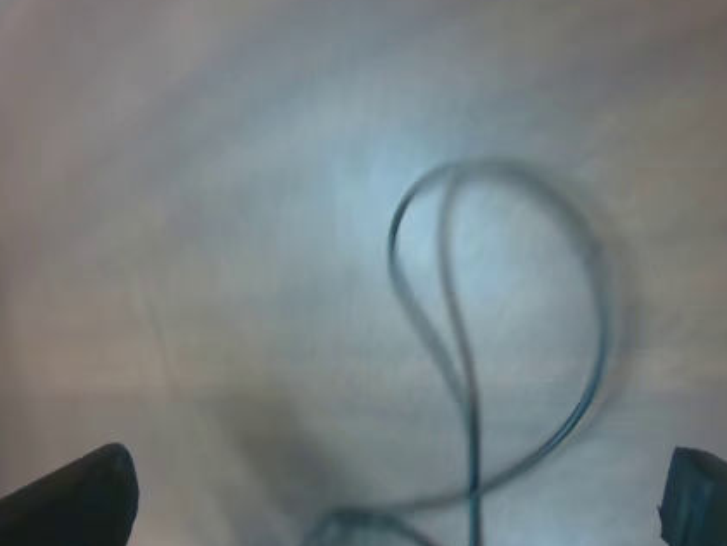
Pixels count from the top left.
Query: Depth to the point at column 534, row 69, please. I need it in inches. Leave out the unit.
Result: 7.9
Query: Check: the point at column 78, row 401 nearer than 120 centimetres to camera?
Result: Yes.
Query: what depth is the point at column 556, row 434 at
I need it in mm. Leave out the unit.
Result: 217
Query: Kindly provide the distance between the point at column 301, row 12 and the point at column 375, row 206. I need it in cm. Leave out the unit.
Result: 10.5
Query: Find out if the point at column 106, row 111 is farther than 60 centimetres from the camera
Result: No.
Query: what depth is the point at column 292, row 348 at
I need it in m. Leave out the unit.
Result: 0.320
